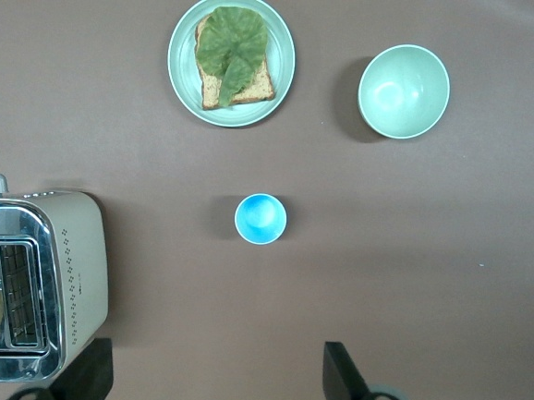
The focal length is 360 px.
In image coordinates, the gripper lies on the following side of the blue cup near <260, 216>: left.
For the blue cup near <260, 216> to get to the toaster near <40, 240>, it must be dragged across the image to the left.
